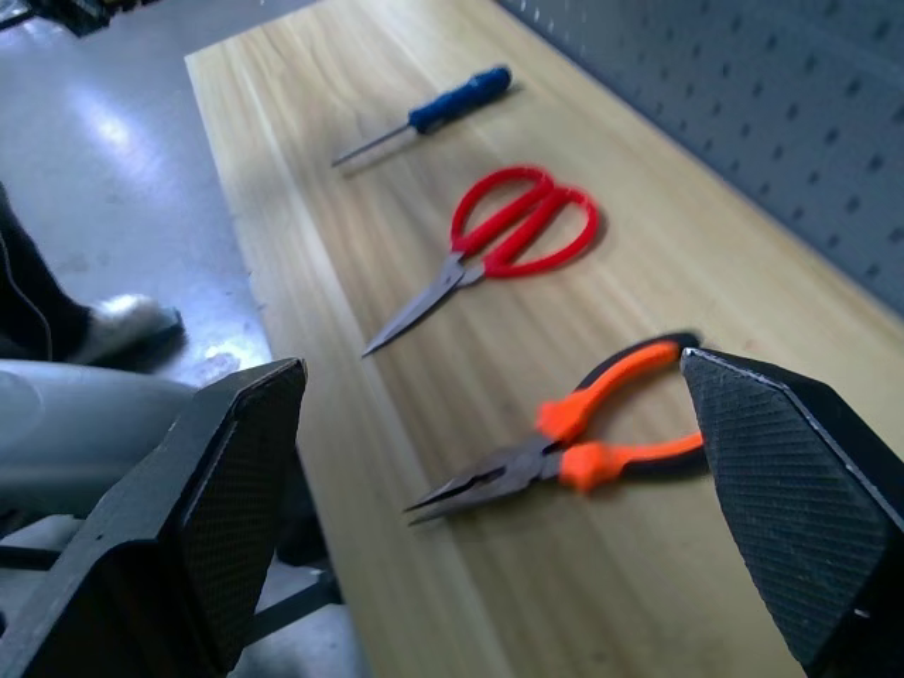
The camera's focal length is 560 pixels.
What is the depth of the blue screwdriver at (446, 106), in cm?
43.3
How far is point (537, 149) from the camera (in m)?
0.383
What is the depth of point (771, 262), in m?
0.294
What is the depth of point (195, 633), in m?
0.065
